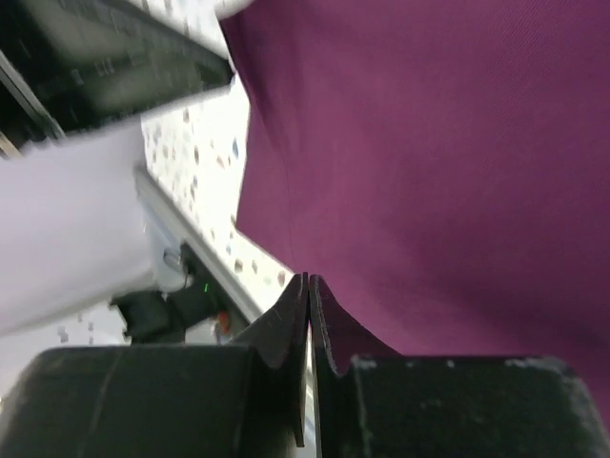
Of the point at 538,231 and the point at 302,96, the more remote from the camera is the point at 302,96.
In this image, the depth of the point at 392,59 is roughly 16.4 cm.
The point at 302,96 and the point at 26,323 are 82.0 cm apart.
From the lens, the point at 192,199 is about 52.7 cm away.
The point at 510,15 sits 12.7 cm from the camera.
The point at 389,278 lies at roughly 21.1 cm from the camera.
